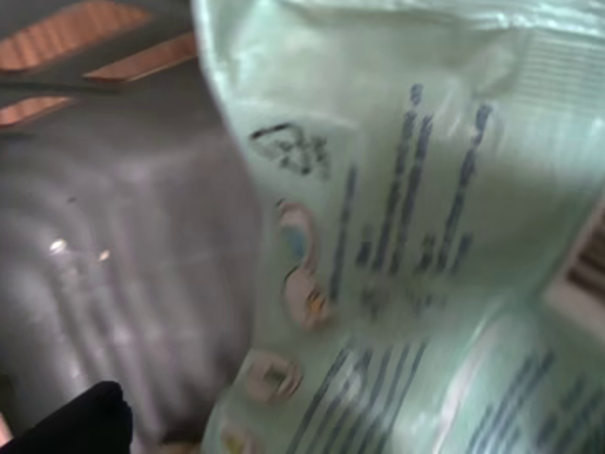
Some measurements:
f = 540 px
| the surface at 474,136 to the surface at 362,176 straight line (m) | 0.014 |
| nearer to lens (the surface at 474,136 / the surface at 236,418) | surface at 474,136 |
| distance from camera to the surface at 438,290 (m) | 0.073 |
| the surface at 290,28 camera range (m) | 0.061 |
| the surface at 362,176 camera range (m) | 0.066 |
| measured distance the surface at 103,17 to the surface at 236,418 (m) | 0.074 |
